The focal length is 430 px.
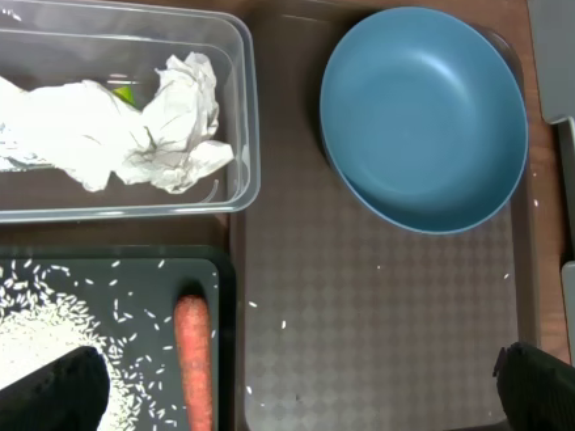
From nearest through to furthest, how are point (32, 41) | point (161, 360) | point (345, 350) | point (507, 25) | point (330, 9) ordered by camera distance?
point (32, 41) → point (161, 360) → point (345, 350) → point (330, 9) → point (507, 25)

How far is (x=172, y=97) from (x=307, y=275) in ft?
0.602

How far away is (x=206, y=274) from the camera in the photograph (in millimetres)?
353

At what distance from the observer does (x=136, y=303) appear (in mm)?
338

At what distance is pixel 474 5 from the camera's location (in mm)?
456

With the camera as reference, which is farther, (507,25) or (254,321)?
(507,25)

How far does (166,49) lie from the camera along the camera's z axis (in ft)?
1.012

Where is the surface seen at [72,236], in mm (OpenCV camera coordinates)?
(-166, 16, 332)

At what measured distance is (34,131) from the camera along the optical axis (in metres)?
0.307

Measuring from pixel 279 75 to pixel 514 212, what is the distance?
0.277 meters

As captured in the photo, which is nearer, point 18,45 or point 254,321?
point 18,45

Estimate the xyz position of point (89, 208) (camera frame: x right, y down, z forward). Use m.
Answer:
(-0.145, -0.005, 0.314)

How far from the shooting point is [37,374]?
7.7 centimetres

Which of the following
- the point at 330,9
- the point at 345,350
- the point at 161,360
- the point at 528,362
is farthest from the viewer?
the point at 330,9

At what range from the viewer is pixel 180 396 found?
1.108 ft

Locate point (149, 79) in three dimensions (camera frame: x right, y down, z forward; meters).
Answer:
(-0.111, -0.110, 0.345)

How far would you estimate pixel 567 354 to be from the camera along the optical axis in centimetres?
43.1

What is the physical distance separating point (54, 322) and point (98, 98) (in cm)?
17.2

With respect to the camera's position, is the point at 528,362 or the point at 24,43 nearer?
the point at 528,362

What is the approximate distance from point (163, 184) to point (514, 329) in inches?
14.33

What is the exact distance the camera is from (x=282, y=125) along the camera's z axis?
0.386 metres

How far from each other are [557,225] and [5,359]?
0.523 meters

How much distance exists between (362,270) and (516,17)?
1.118ft
